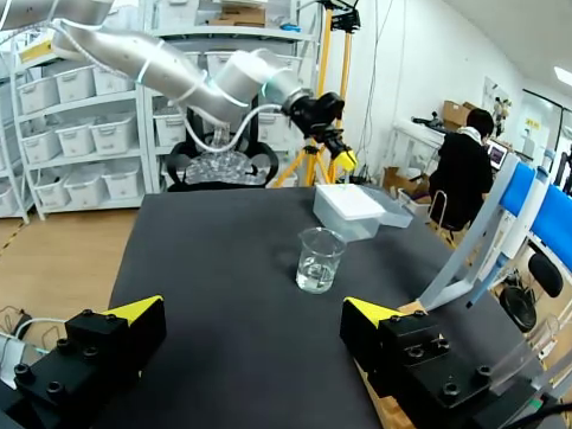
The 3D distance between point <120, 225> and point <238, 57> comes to 166.3 centimetres.
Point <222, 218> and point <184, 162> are 96.6 centimetres apart.
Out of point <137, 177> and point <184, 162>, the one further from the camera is point <137, 177>.
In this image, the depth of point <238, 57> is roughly 45.5 centimetres.
